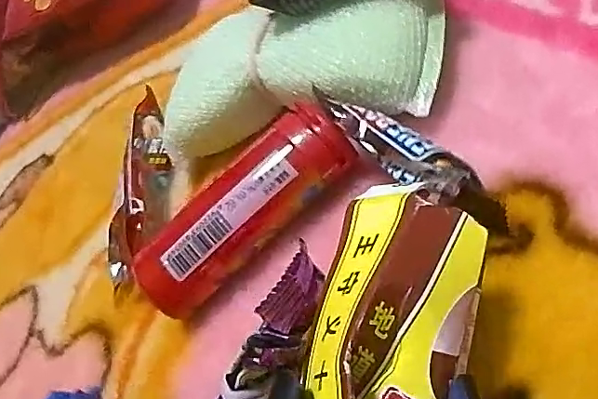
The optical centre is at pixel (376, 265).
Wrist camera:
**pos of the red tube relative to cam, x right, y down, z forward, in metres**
(-0.024, -0.034, 0.193)

